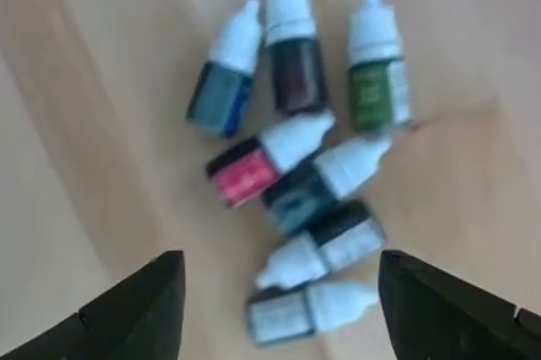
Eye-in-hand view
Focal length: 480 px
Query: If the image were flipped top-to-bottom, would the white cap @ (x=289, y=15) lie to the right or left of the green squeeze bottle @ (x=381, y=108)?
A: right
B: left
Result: B
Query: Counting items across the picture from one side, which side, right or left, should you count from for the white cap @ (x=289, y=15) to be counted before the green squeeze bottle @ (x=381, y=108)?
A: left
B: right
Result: A
